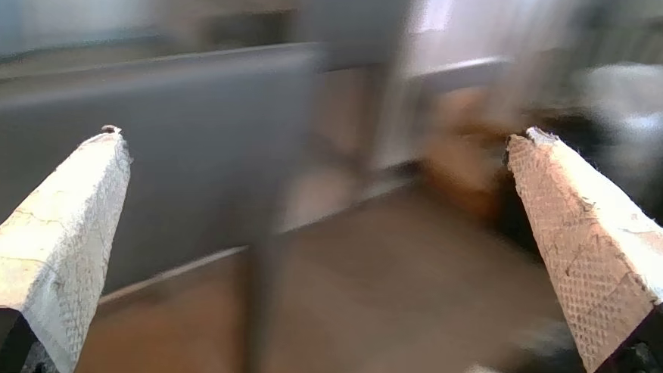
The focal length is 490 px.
depth of the point at <602, 108>	1.6m
lens-to-point at <462, 262> distance	1.6m
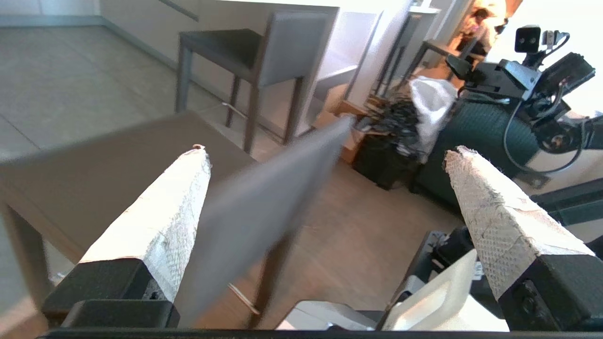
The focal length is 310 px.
depth of the point at <304, 239>	1.4m
lens-to-point at <50, 28> distance	2.0m
